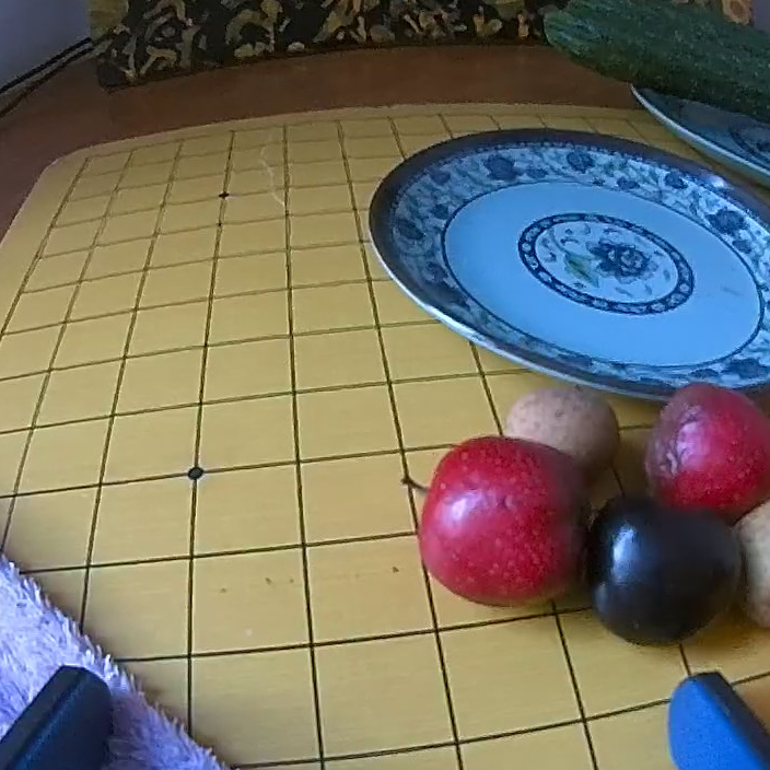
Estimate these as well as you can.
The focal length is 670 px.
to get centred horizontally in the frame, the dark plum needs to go left.
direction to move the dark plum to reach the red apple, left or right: left
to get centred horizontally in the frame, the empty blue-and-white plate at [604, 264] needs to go left.
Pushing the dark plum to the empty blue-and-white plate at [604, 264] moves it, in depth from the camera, farther
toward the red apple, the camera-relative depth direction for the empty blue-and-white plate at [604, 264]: closer
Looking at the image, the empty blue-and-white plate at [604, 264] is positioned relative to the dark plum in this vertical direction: up.
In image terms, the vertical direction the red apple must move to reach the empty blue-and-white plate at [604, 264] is up.
